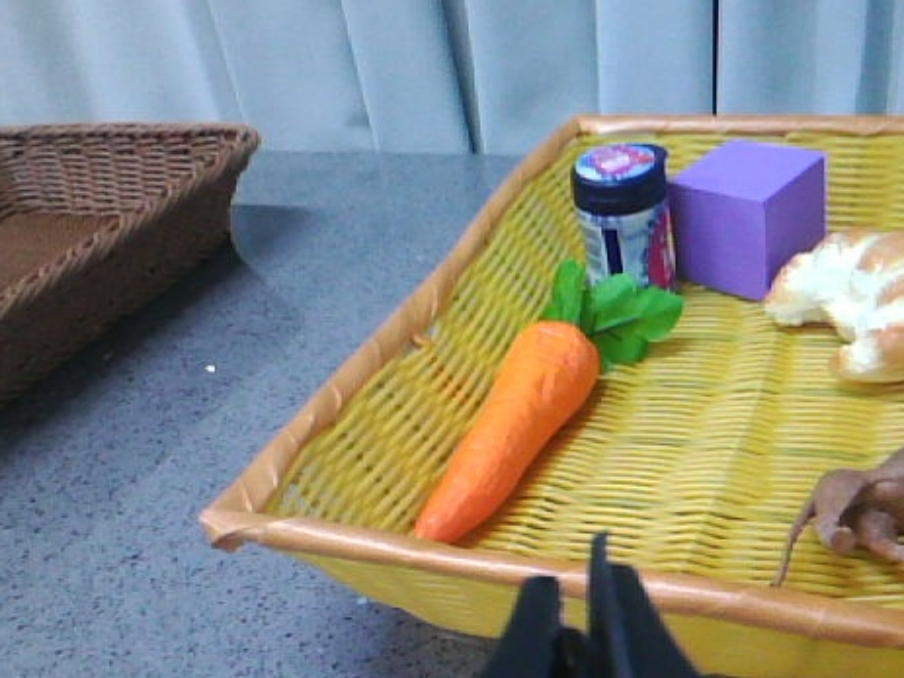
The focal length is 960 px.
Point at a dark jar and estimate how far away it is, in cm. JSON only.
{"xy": [623, 215], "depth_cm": 47.1}
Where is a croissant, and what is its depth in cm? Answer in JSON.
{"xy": [881, 299], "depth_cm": 43.5}
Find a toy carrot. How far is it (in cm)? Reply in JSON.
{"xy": [514, 426], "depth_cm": 38.3}
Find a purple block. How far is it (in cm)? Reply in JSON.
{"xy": [746, 215], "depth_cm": 48.5}
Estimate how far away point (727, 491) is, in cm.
38.3
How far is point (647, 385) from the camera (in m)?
0.460
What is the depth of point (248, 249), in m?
0.646
